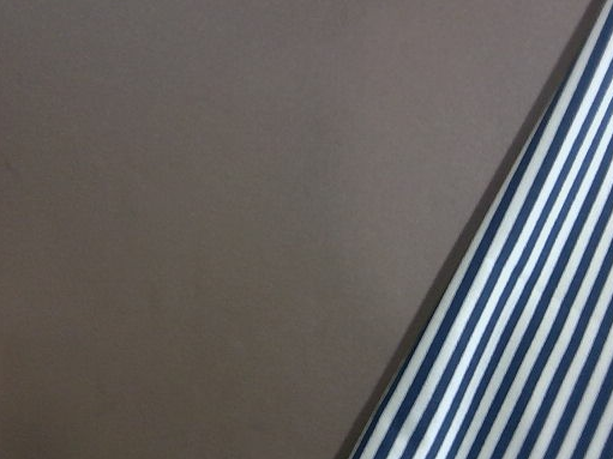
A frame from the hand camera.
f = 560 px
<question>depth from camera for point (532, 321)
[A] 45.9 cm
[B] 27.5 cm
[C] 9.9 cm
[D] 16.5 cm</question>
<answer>D</answer>
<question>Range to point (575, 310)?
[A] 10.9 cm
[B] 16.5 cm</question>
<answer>B</answer>
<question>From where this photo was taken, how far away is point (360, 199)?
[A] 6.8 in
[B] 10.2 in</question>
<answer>A</answer>
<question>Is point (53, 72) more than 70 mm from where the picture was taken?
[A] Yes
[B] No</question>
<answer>A</answer>
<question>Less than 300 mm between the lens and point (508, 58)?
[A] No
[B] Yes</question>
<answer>B</answer>
